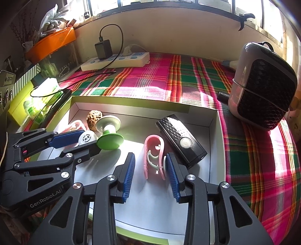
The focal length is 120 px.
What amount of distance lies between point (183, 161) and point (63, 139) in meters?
0.151

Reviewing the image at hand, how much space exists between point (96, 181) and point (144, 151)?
7.0 centimetres

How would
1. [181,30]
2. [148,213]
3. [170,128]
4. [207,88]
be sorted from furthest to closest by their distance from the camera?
[181,30] → [207,88] → [170,128] → [148,213]

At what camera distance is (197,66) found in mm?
291

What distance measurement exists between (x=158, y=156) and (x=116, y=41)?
46.8 centimetres

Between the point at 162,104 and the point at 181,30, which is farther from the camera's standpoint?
the point at 181,30

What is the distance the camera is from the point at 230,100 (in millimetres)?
154

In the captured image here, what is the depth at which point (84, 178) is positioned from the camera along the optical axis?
0.120m

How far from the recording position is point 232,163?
117 mm

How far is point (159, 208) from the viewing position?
9.7 cm

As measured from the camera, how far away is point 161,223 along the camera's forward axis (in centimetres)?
8.6

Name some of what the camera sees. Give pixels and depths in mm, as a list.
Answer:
- pink clip (153, 156): 125 mm

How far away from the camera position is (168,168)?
10.7 centimetres

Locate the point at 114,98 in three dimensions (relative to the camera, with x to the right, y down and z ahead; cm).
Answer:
(-5.0, -3.9, 15.8)

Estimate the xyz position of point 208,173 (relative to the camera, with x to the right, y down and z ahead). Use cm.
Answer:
(6.7, 5.4, 11.3)

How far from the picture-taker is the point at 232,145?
0.132 m

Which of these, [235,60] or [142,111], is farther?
[235,60]

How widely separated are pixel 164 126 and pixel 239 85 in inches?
4.98
